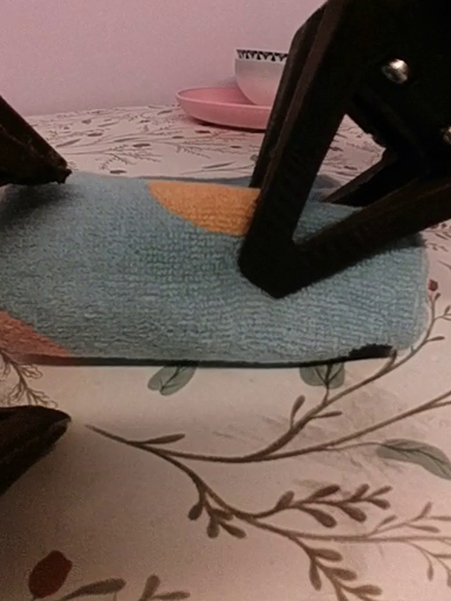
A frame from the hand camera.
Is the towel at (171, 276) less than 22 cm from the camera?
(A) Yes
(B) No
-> (A) Yes
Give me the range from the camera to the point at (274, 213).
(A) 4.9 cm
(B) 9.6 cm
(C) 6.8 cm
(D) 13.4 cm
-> (B) 9.6 cm
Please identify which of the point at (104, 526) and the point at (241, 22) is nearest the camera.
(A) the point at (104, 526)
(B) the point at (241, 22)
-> (A) the point at (104, 526)
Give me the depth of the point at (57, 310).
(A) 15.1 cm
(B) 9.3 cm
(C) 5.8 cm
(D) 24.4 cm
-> (B) 9.3 cm
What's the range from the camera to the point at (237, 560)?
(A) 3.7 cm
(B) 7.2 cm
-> (B) 7.2 cm
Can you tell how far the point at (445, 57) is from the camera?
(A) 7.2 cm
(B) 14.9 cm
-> (A) 7.2 cm
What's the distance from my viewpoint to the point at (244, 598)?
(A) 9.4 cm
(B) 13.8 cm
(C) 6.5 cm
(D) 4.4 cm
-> (C) 6.5 cm
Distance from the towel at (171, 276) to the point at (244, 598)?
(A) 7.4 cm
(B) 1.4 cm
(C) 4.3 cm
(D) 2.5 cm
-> (A) 7.4 cm
